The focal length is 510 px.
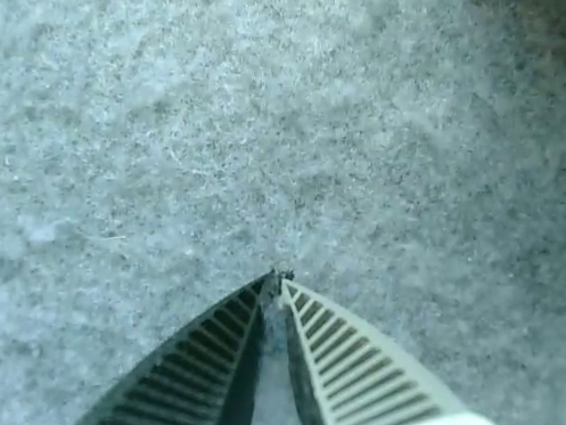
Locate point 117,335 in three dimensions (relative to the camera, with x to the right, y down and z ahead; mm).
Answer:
(-45, 33, 143)

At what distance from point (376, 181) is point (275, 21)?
54 millimetres

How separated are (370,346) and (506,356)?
5.0cm

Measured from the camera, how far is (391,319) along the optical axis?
5.31 inches

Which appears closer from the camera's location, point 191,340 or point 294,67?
point 191,340

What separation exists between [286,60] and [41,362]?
10.7cm

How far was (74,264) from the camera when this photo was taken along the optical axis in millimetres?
146

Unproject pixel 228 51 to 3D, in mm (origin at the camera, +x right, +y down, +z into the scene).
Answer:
(-15, -46, 147)

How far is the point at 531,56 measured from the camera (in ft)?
0.450

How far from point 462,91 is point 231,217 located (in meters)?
0.072

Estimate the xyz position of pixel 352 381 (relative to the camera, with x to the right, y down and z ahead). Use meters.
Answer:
(0.013, 0.031, 0.094)

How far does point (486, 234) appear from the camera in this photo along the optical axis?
0.439 feet

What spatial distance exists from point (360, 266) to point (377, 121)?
0.040m

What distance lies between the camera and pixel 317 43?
14.4cm

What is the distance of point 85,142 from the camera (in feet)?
0.487

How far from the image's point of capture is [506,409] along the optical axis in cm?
12.9

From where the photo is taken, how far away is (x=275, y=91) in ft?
0.473

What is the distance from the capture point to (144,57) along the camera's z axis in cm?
14.9

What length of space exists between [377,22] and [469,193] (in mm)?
54
